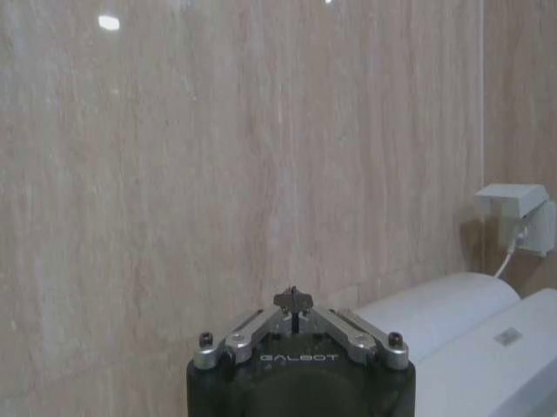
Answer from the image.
the point at (341, 287) depth (from camera): 55.0 centimeters
camera-to-point at (41, 396) distance: 32.8 centimeters
depth order the point at (520, 193) vs the point at (124, 72) - farther: The point at (520, 193)
closer to camera (the point at (168, 56) vs the point at (496, 354)): The point at (496, 354)
camera-to-point at (103, 339) distance: 35.7 centimeters
